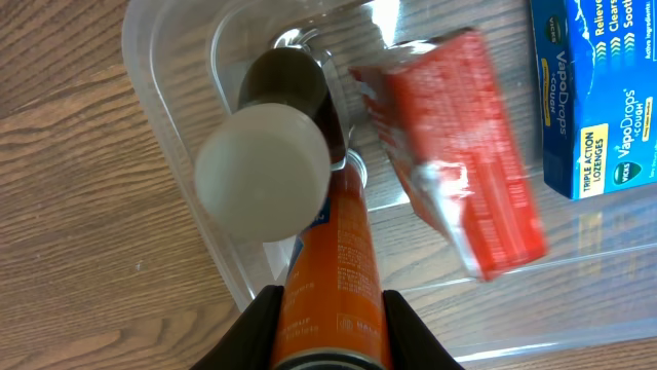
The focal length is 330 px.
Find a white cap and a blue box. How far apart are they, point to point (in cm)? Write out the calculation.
White cap: at (263, 160), depth ≈ 6.4 cm
Blue box: at (593, 35), depth ≈ 12.7 cm
Offset in the image plane ≈ 12.7 cm
Depth offset = 12.7 - 6.4 = 6.3 cm
Distance = sqrt(offset in the image plane^2 + depth offset^2) = sqrt(12.7^2 + 6.3^2) = 14.2 cm
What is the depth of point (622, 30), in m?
0.126
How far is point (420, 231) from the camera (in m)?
0.207
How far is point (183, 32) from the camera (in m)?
0.168
